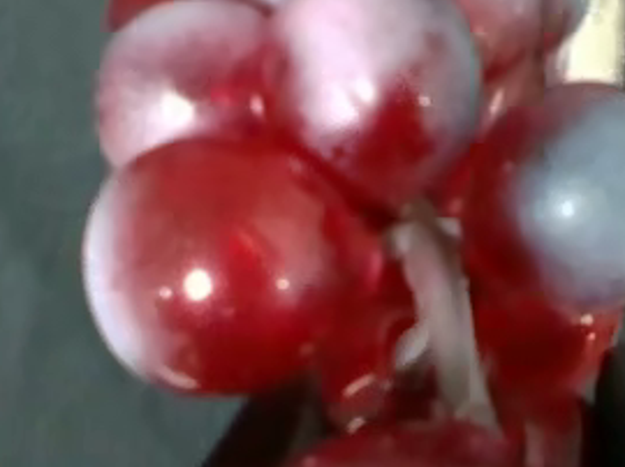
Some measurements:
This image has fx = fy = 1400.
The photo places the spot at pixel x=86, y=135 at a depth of 0.392 m.
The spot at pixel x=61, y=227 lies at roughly 0.393 m from the camera.
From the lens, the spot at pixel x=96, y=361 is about 0.400 m away.
